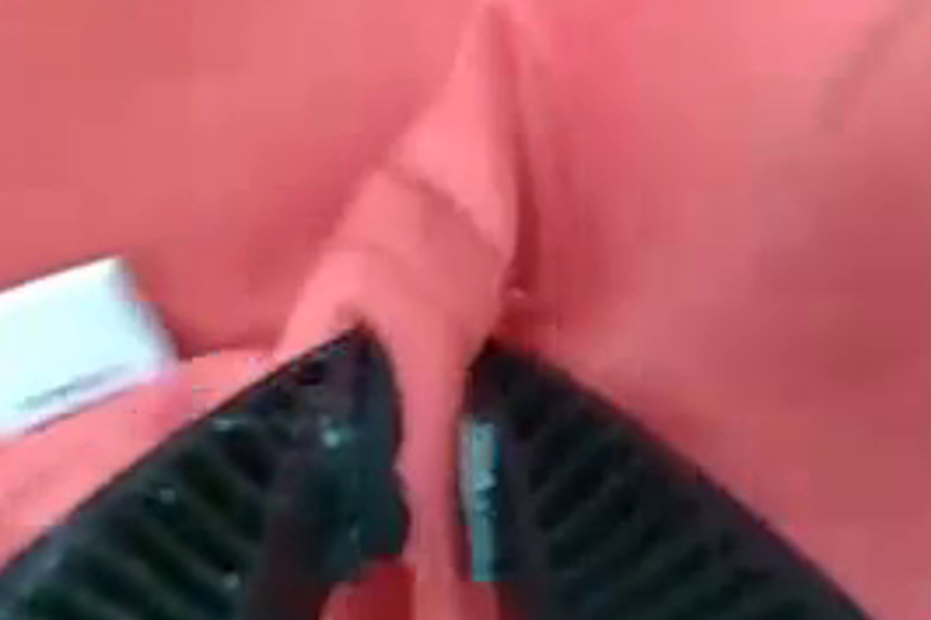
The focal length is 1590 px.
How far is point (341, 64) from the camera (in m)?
0.15
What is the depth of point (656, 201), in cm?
15.3
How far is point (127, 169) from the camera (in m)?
0.15
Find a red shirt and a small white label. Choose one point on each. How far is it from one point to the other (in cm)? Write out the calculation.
Red shirt: pixel (740, 19), depth ≈ 14.8 cm
Small white label: pixel (47, 348), depth ≈ 15.7 cm
Offset in the image plane ≈ 7.4 cm
Depth offset = 15.7 - 14.8 = 0.9 cm
Distance = √(offset in the image plane² + depth offset²) = √(7.4² + 0.9²) = 7.5 cm
